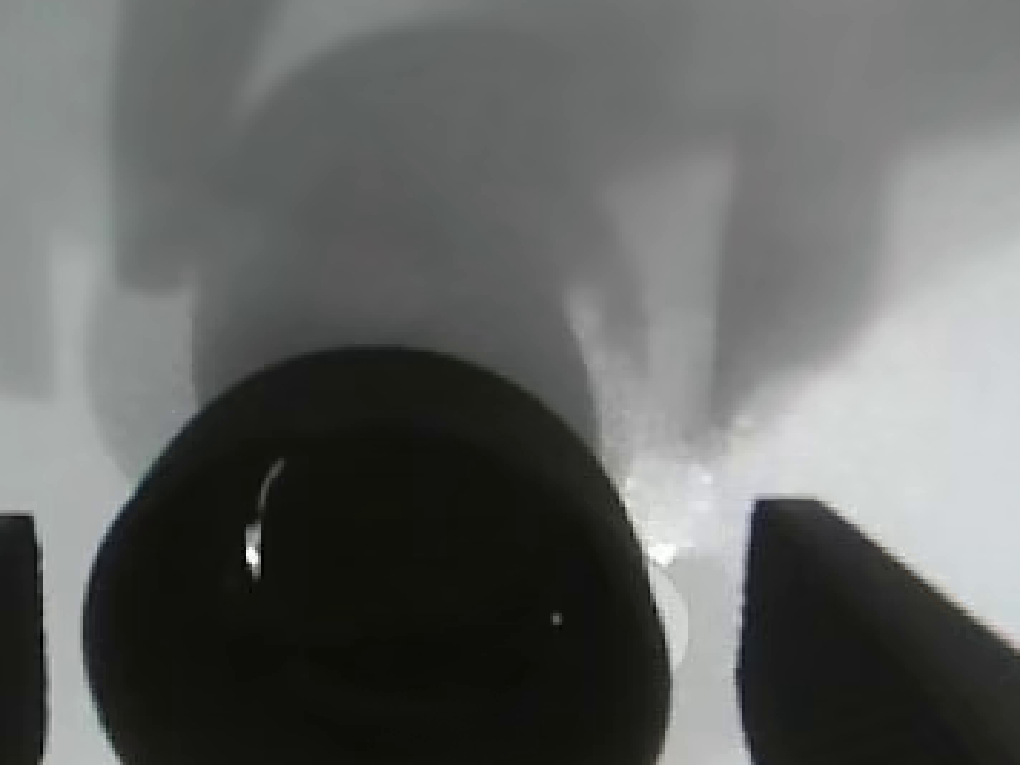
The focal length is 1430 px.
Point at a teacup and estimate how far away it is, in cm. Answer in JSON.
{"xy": [379, 674], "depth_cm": 15.4}
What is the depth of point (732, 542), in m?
0.151
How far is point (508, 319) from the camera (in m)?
0.146
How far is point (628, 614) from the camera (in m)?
0.136
